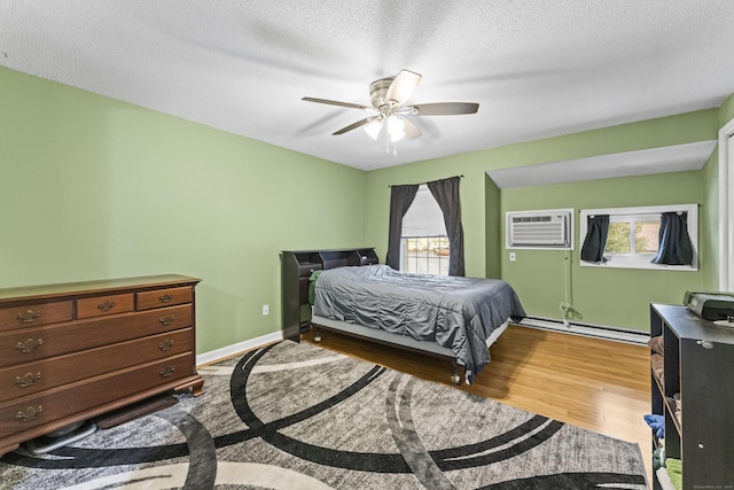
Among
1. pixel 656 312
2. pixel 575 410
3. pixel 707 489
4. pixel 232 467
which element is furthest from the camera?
pixel 575 410

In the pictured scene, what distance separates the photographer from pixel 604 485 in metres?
1.53

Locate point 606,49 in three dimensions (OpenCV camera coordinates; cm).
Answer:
(156, -127, 192)

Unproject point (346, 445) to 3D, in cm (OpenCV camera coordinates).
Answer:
(-13, 126, 185)

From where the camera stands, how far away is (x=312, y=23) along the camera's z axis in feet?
5.57

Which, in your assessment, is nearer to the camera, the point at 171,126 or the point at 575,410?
the point at 575,410

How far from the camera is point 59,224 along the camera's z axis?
7.59ft

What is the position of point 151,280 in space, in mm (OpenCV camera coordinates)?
(-1747, 289, 2389)

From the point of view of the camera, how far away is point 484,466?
1.67 metres

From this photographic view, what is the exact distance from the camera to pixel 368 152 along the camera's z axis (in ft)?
13.8

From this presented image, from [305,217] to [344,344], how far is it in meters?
1.86

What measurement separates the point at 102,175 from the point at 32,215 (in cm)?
55

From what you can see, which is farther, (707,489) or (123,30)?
(123,30)

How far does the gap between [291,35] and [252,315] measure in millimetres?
2942

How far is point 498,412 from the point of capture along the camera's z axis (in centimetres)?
220

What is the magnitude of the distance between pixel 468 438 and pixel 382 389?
0.82m

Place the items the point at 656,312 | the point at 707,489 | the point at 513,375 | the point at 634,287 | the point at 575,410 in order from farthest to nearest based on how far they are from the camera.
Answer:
1. the point at 634,287
2. the point at 513,375
3. the point at 575,410
4. the point at 656,312
5. the point at 707,489

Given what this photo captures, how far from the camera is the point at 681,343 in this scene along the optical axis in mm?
956

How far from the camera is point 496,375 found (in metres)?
2.79

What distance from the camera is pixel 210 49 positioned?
1.93 m

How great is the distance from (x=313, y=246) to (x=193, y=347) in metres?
2.24

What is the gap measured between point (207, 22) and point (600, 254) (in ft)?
15.5
